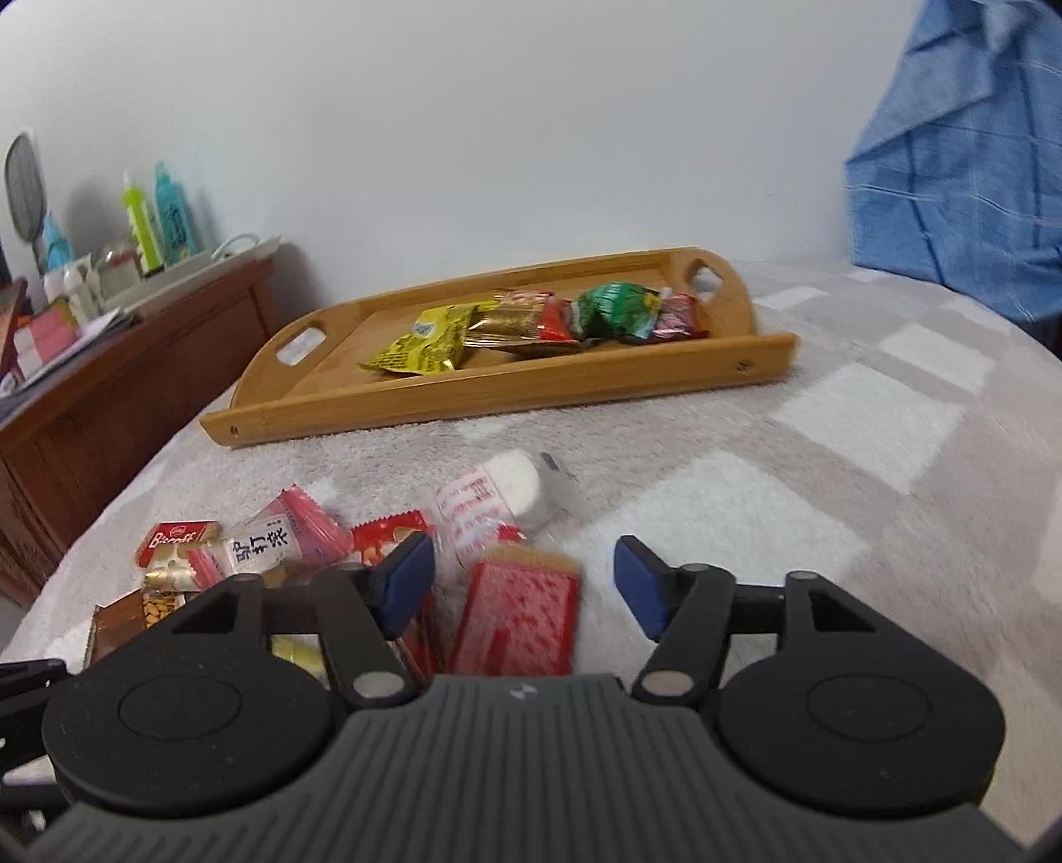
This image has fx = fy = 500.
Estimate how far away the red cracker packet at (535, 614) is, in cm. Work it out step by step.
Real size ≈ 3.6 cm
Edges: (463, 606), (578, 619)
Size in the image = √((578 - 463)² + (619 - 606)²) = 116 px
Depth = focal length × real size / size in the image = 500 × 3.6 / 116 = 15.5 cm
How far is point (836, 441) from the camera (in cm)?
19.7
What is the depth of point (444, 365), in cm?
30.9
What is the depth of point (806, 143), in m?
0.487
